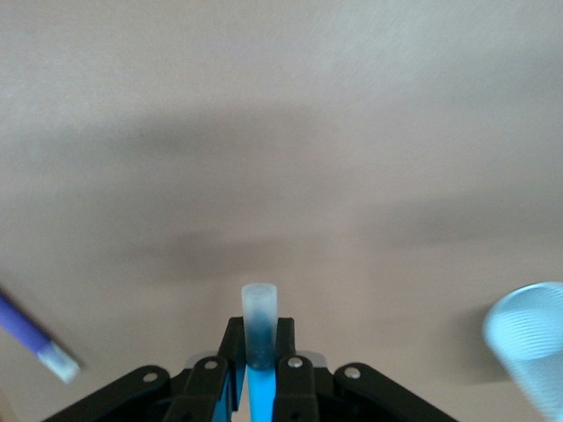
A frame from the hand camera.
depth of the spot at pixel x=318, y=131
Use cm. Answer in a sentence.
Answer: The camera is separated from the spot at pixel x=318, y=131 by 24.6 cm.
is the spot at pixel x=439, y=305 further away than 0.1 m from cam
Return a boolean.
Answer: true
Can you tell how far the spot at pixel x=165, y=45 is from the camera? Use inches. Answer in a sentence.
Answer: The spot at pixel x=165, y=45 sits 8.9 in from the camera.
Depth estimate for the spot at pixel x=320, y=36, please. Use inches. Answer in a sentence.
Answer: The spot at pixel x=320, y=36 sits 8.8 in from the camera.
